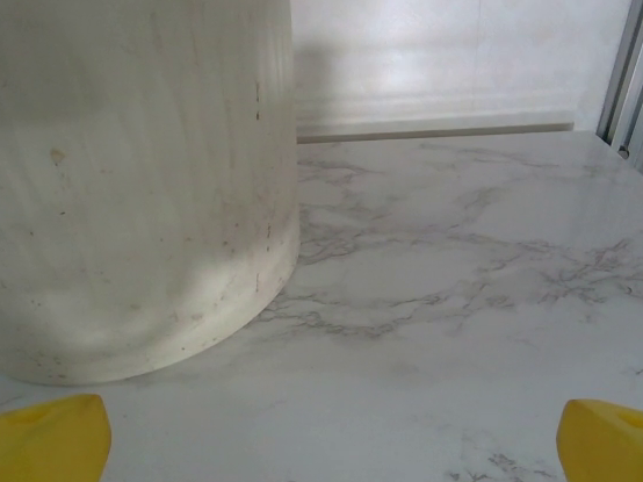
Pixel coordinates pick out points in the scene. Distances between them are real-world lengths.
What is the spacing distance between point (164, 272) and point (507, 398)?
0.170 metres

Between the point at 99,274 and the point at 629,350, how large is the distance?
10.20 inches

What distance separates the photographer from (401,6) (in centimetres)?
41.6

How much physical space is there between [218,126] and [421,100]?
1.055 feet

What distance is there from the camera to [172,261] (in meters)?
0.213

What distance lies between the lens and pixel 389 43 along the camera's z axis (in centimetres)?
43.5

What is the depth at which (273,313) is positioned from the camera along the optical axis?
26.7cm

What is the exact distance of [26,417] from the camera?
81 mm

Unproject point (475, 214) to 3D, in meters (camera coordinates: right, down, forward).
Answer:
(0.115, -0.020, 0.338)

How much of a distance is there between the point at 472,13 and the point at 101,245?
38.5cm

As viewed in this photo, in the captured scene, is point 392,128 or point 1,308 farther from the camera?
point 392,128

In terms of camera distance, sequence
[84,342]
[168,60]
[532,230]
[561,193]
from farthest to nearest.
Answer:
[561,193], [532,230], [84,342], [168,60]

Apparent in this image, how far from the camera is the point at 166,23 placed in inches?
6.31

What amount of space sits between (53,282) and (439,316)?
0.633ft

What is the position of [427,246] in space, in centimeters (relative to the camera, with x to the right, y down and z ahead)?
(7.2, 0.4, 30.9)

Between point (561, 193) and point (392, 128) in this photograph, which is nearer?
point (561, 193)

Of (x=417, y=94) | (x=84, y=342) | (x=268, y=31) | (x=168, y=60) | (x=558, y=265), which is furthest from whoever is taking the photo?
(x=417, y=94)

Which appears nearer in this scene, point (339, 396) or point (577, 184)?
point (339, 396)

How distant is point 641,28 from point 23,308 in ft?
1.710

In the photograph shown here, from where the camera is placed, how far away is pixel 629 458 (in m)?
0.072

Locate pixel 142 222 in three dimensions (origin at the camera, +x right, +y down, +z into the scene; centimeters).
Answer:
(-7.6, -0.8, 19.6)

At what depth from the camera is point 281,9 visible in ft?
0.687

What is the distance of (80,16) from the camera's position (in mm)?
146
